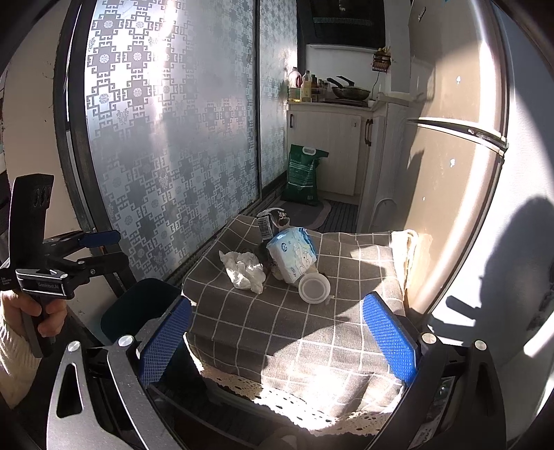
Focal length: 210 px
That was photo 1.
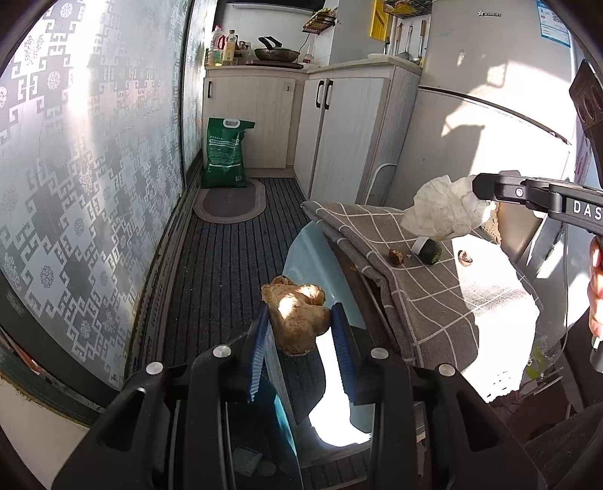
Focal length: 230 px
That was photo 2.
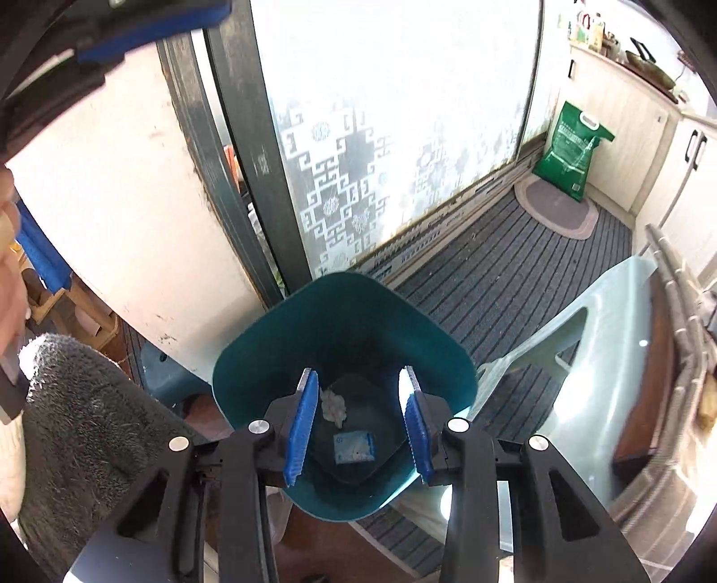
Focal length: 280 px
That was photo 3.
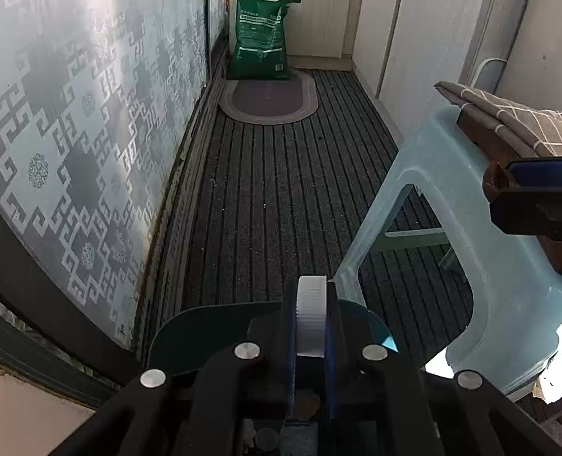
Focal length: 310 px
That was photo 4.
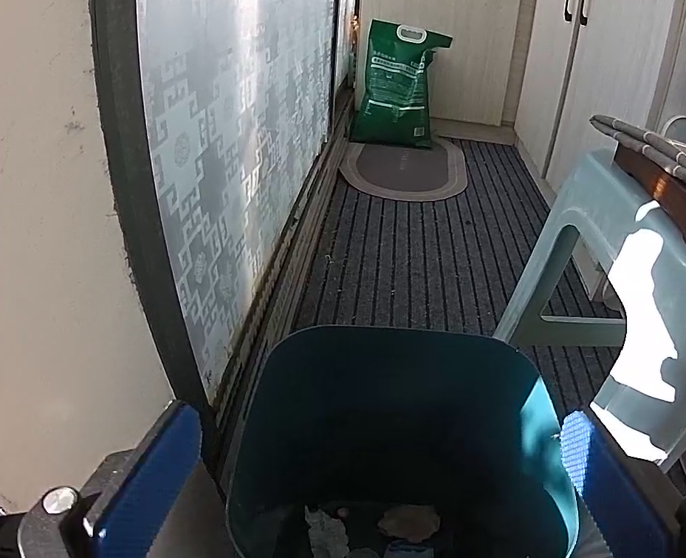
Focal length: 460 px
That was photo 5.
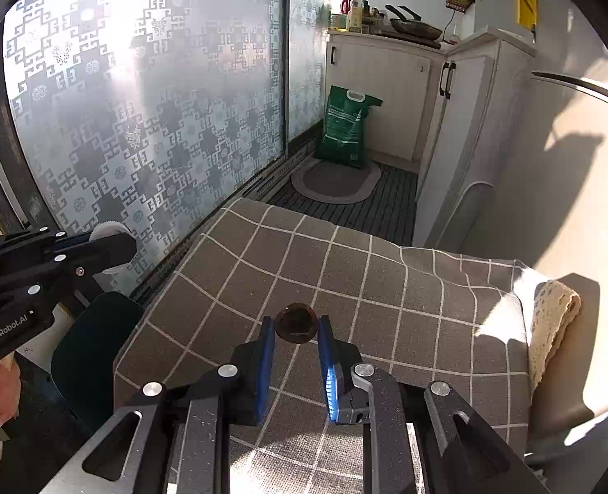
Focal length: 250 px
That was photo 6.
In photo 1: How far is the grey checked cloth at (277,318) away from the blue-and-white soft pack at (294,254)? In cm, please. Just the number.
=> 8.4
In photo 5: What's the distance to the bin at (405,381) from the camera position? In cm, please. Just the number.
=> 40.2
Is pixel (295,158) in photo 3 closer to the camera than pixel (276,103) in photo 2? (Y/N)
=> Y
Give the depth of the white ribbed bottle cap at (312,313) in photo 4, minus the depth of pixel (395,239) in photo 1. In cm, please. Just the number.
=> -21.1
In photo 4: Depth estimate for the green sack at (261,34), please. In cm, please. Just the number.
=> 110.6
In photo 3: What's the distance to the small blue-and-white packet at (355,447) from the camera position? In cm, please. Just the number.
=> 44.0
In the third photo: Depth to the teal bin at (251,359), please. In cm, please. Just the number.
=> 30.2
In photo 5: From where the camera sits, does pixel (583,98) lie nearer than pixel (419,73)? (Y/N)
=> Y
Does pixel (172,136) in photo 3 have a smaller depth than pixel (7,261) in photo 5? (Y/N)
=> N
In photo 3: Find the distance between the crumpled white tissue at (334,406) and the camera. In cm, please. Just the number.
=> 48.8
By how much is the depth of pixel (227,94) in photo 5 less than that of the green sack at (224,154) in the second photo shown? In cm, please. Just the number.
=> 76.4
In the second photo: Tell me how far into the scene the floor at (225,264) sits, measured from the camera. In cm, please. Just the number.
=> 81.4
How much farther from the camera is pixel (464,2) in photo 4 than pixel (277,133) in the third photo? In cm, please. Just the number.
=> 20.4
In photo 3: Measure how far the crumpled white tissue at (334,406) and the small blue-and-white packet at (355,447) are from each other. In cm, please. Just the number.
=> 8.8
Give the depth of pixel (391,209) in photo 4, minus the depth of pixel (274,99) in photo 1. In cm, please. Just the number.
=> -90.4
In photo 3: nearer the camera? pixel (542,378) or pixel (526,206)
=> pixel (542,378)
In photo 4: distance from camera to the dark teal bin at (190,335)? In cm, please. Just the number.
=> 28.7
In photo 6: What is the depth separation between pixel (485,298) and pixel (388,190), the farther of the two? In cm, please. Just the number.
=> 96.9
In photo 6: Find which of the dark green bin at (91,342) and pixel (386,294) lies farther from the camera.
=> dark green bin at (91,342)
